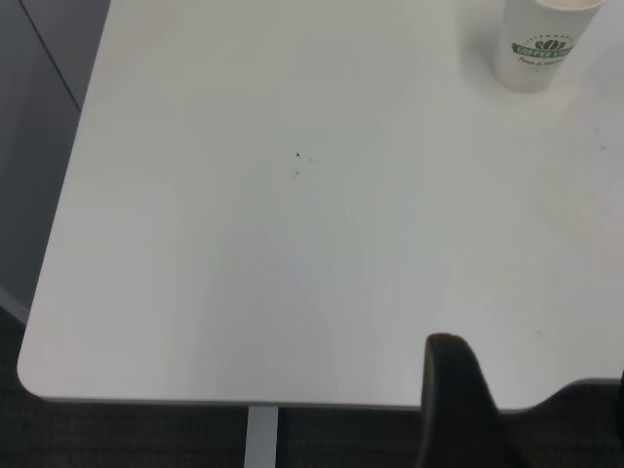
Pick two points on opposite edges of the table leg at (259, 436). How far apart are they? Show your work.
Actual size ≈ 5.8 cm
Opposite edges: (247, 436), (276, 438)
Size in pixels = sqrt((276 - 247)^2 + (438 - 436)^2) = 29 px
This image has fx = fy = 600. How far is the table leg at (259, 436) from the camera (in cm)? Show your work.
Depth = focal length * actual size / size in pixels = 600 * 5.8 / 29 = 120.0 cm
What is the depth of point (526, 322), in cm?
49.5
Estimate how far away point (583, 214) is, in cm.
53.8
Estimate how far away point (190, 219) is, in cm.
54.1
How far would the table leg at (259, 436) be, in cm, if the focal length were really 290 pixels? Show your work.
Depth = focal length * actual size / size in pixels = 290 * 5.8 / 29 = 58.0 cm
